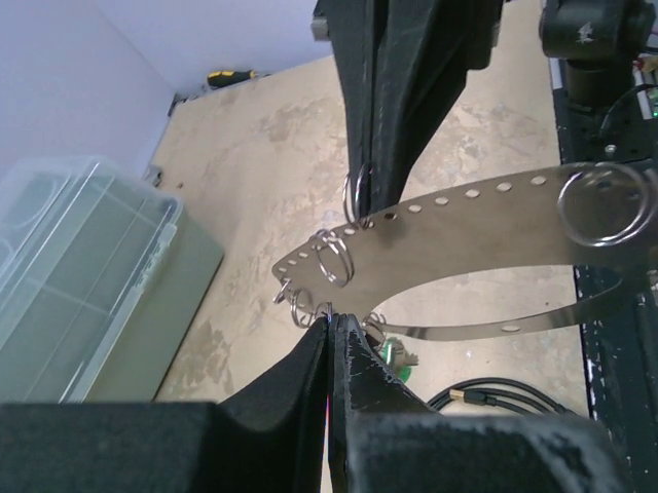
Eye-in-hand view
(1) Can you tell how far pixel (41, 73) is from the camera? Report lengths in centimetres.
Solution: About 74.2 cm from the camera.
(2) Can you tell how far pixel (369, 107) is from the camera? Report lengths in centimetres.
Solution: About 14.0 cm from the camera.
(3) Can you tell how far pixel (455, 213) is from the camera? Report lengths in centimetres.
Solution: About 13.7 cm from the camera.
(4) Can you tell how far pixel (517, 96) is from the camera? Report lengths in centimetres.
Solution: About 53.4 cm from the camera.
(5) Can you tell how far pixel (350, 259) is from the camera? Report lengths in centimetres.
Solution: About 15.5 cm from the camera.
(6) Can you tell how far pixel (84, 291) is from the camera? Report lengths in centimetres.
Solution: About 47.0 cm from the camera.
